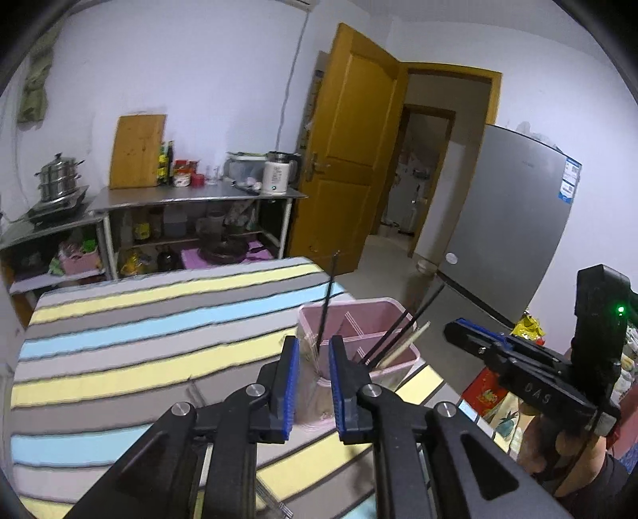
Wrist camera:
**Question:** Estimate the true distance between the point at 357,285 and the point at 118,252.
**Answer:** 183.7 centimeters

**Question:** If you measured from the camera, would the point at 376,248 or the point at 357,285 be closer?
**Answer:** The point at 357,285

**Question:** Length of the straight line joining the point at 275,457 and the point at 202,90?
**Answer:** 170.1 centimeters

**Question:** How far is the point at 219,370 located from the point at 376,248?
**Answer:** 290.3 centimeters

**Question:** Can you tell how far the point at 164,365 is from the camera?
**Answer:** 30.8 centimeters

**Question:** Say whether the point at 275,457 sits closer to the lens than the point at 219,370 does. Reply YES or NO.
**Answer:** YES

